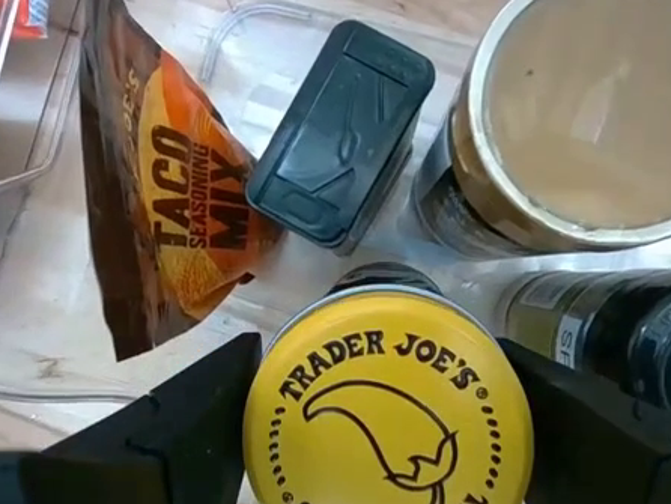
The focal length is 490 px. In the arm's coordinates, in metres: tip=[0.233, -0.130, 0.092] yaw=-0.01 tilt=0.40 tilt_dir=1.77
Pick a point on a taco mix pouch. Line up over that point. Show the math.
Taco mix pouch: at (181, 233)
Going straight down, the gripper lands at: (377, 356)
Gap right in the image ≈ -0.057 m
Gap up in the image ≈ 0.031 m
Image right, in the arm's axes = (cos(yaw), sin(yaw)) = (cos(-0.01), sin(-0.01)) = (1.000, -0.010)
Image up, in the arm's axes = (-sin(yaw), cos(yaw)) = (0.010, 1.000)
Move = gap right × image right + gap up × image up = -0.057 × (1.000, -0.010) + 0.031 × (0.010, 1.000) = (-0.057, 0.032) m
Goal = tip + move = (0.233, -0.130) + (-0.057, 0.032) = (0.176, -0.098) m
Length of the move = √((-0.057)² + 0.032²) = 0.065 m
Already lined up (within 0.02 m)? 0.065 ≥ 0.02, so no
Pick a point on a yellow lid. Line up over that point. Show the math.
Yellow lid: at (387, 431)
Going straight down, the gripper lands at: (377, 356)
Gap right in the image ≈ 0.001 m
Gap up in the image ≈ -0.007 m
Image right, in the arm's axes = (cos(yaw), sin(yaw)) = (cos(-0.01), sin(-0.01)) = (1.000, -0.010)
Image up, in the arm's axes = (-sin(yaw), cos(yaw)) = (0.010, 1.000)
Move = gap right × image right + gap up × image up = 0.001 × (1.000, -0.010) + (-0.007) × (0.010, 1.000) = (0.001, -0.007) m
Goal = tip + move = (0.233, -0.130) + (0.001, -0.007) = (0.234, -0.137) m
Length of the move = √(0.001² + (-0.007)²) = 0.007 m
Already lined up (within 0.02 m)? 0.007 < 0.02, so yes
